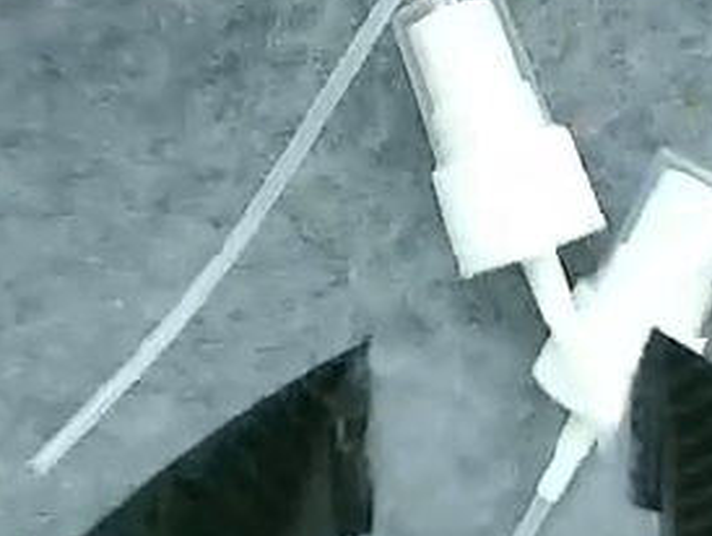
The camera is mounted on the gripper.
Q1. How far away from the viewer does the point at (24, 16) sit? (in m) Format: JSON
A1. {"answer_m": 0.20}

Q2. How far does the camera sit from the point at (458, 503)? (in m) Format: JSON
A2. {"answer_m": 0.20}

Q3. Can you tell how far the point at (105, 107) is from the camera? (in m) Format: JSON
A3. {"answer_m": 0.20}

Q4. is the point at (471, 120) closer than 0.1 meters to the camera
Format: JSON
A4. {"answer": false}

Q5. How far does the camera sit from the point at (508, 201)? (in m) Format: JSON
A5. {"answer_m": 0.17}

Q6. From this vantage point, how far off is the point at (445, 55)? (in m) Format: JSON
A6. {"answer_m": 0.17}

